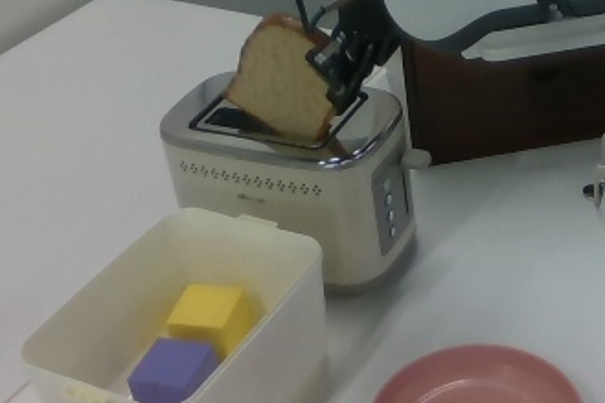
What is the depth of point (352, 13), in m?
0.976
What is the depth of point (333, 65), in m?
0.999
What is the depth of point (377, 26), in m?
0.976
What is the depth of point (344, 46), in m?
0.998
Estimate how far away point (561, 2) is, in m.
0.743
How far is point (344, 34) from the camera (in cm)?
99.9
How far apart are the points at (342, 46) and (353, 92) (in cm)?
10.5
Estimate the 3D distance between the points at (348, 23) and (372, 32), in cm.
2.3
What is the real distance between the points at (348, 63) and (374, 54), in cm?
2.7
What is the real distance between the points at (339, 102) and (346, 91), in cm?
1.6
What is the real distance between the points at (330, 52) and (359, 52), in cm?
3.5
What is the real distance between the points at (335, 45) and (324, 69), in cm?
2.4
